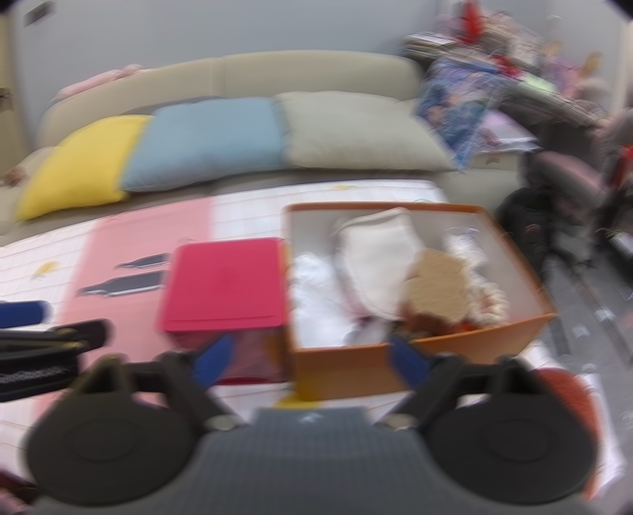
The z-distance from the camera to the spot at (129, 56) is 982 mm.
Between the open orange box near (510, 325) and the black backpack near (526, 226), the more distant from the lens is the black backpack.
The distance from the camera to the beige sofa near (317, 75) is 1128 mm.
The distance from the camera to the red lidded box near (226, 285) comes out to 276 mm.
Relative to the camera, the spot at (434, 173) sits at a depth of 755 mm.
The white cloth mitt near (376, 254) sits 371 mm from the camera.
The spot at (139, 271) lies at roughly 451 mm from the camera.
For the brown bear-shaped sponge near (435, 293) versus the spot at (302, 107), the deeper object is the spot at (302, 107).
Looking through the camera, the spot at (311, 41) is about 1150 mm away.
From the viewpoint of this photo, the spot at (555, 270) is 1056 mm away.
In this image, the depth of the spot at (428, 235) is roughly 430 mm.
